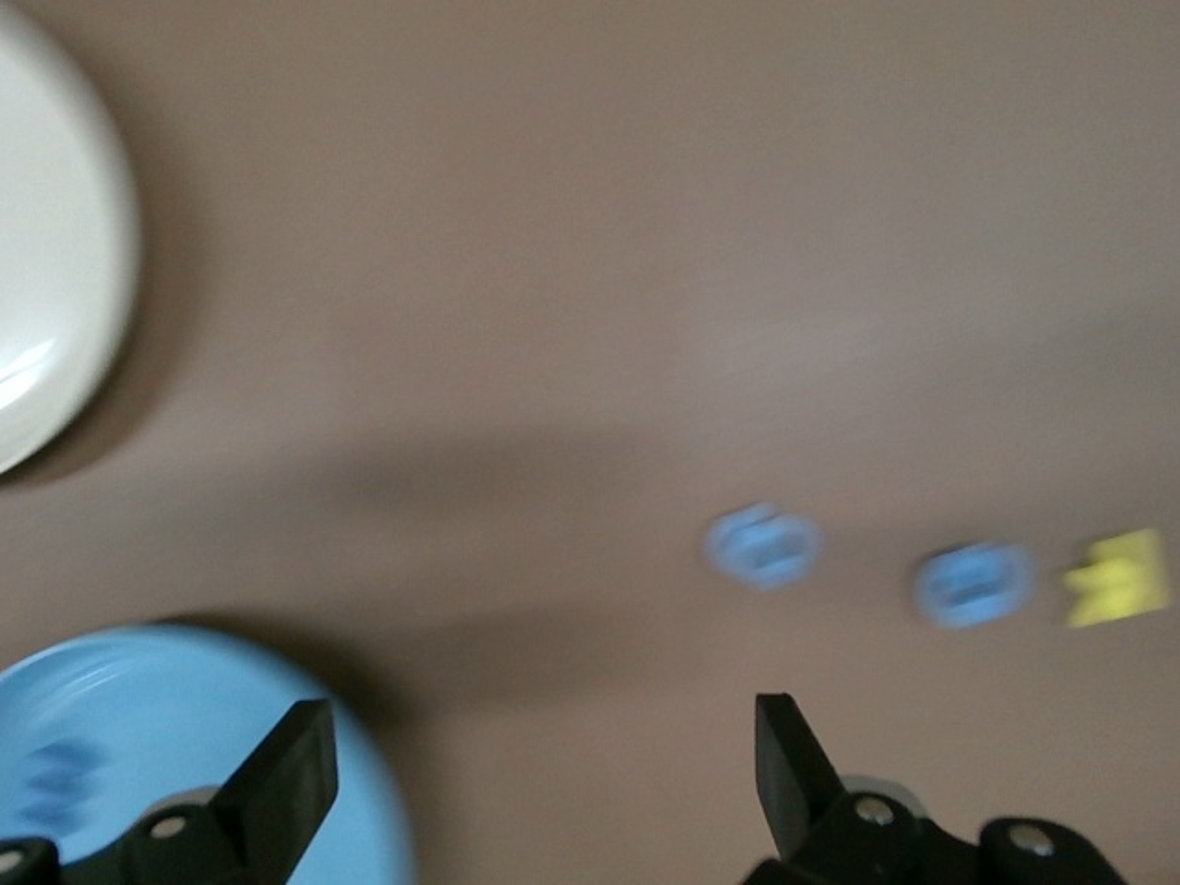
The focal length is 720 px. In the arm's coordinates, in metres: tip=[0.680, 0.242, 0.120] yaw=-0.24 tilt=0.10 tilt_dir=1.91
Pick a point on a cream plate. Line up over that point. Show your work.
Cream plate: pixel (67, 194)
Going straight down, the gripper lands at: (581, 585)
Gap right in the image ≈ -0.190 m
Gap up in the image ≈ 0.153 m
Image right, in the arm's axes = (cos(yaw), sin(yaw)) = (cos(-0.24), sin(-0.24)) = (0.971, -0.238)
Image up, in the arm's axes = (-sin(yaw), cos(yaw)) = (0.238, 0.971)
Move = gap right * image right + gap up * image up = -0.190 * (0.971, -0.238) + 0.153 * (0.238, 0.971) = (-0.148, 0.194) m
Target = tip + move = (0.680, 0.242) + (-0.148, 0.194) = (0.532, 0.436) m
Length of the move = sqrt((-0.148)^2 + 0.194^2) = 0.244 m
Lined up before moving (within 0.02 m)? 0.244 >= 0.02, so no
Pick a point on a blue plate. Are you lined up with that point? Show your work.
Blue plate: pixel (129, 718)
Going straight down, the gripper lands at: (581, 585)
Gap right in the image ≈ -0.170 m
Gap up in the image ≈ -0.045 m
Image right, in the arm's axes = (cos(yaw), sin(yaw)) = (cos(-0.24), sin(-0.24)) = (0.971, -0.238)
Image up, in the arm's axes = (-sin(yaw), cos(yaw)) = (0.238, 0.971)
Move = gap right * image right + gap up * image up = -0.170 * (0.971, -0.238) + (-0.045) * (0.238, 0.971) = (-0.176, -0.003) m
Target = tip + move = (0.680, 0.242) + (-0.176, -0.003) = (0.504, 0.239) m
Length of the move = sqrt((-0.176)^2 + (-0.003)^2) = 0.176 m
Lined up (within 0.02 m)? 0.176 >= 0.02, so no
